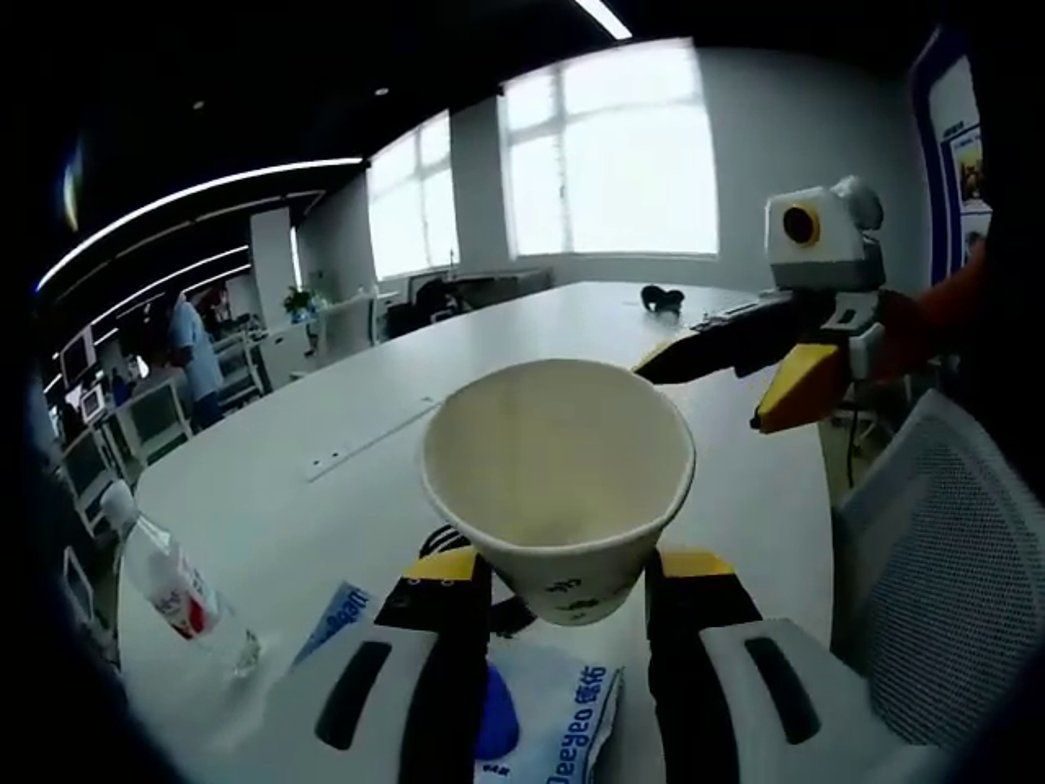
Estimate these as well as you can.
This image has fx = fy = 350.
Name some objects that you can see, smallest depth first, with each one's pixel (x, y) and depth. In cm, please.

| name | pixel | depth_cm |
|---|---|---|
| white power strip | [317, 466] | 40.5 |
| gray mesh chair | [346, 329] | 161.7 |
| green potted plant | [299, 304] | 261.0 |

